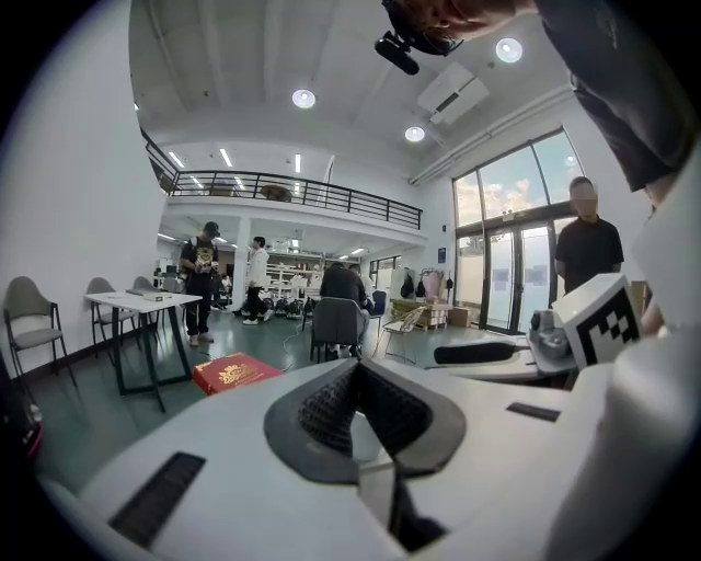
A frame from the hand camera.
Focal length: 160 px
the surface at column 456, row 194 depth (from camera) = 4.085 metres.
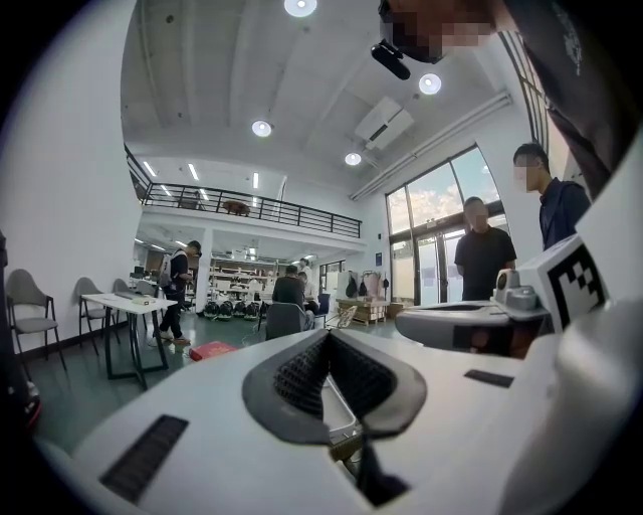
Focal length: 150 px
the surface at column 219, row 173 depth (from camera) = 4.852 metres.
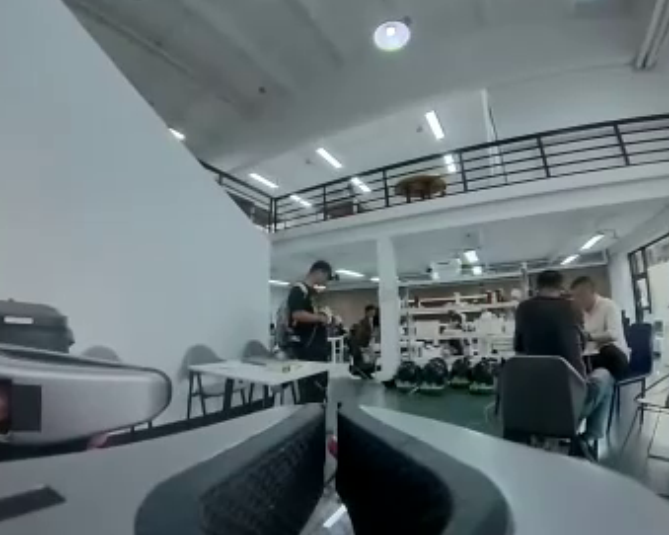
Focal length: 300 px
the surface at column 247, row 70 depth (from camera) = 4.860 metres.
